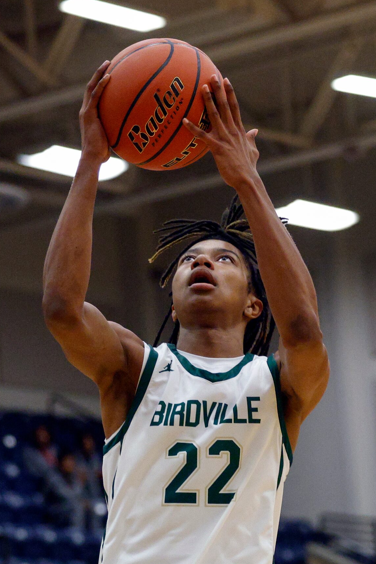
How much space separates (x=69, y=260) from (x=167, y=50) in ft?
3.25

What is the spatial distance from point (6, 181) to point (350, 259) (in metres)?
5.11

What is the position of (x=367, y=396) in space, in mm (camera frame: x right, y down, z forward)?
(2547, 1614, 24590)

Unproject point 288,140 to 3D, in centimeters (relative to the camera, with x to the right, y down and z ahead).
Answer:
(121, -171, 2091)

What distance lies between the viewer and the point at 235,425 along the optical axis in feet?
16.2

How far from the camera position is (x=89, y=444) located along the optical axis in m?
24.5

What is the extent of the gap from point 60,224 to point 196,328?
80 centimetres

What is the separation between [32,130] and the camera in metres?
23.6

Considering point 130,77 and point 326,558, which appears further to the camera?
point 326,558

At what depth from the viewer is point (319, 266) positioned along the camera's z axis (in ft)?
83.8

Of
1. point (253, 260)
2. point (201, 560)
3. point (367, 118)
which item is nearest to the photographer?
point (201, 560)

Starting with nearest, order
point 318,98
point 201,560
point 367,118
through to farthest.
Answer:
point 201,560, point 318,98, point 367,118

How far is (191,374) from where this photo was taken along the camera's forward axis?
17.0ft

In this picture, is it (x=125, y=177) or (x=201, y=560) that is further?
(x=125, y=177)

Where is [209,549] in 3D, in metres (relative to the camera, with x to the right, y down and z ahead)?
(0.06, 0.72, 4.67)

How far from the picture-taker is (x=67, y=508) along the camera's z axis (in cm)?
2070

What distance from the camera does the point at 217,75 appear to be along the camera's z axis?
5369 mm

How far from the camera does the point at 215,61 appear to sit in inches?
710

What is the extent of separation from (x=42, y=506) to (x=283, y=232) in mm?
16197

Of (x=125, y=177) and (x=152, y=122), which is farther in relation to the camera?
(x=125, y=177)

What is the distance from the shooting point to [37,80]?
70.9ft

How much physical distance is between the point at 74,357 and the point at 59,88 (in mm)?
13106

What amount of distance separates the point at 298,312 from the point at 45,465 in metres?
17.5
